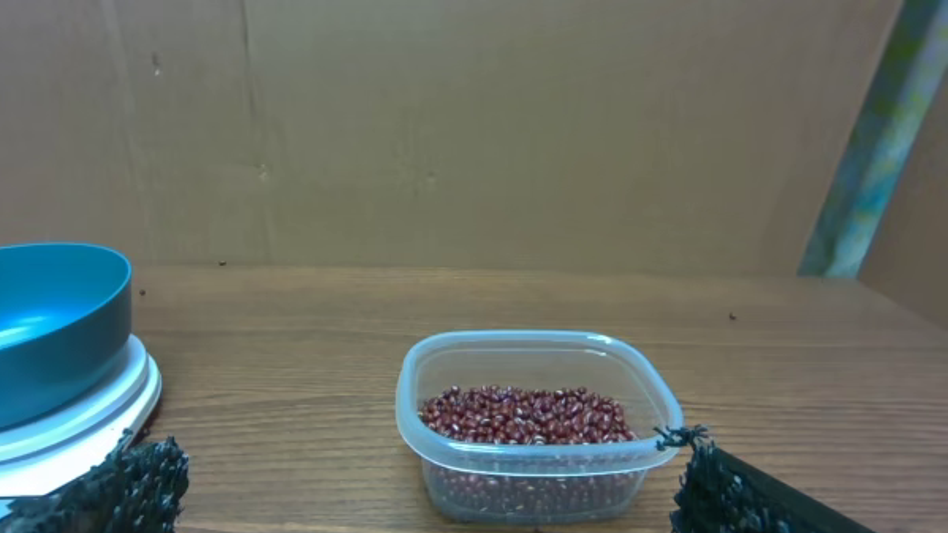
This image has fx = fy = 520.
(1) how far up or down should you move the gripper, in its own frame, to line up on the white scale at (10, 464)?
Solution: down by 5.9 in
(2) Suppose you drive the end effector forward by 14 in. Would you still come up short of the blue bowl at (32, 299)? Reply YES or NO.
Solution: NO
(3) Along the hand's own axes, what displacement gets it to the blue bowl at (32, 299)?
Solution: left by 12.5 in / down by 4.2 in / forward by 11.0 in
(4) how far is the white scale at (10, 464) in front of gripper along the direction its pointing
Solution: 6.1 in
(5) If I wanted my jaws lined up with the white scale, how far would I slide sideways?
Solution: left by 9.9 in
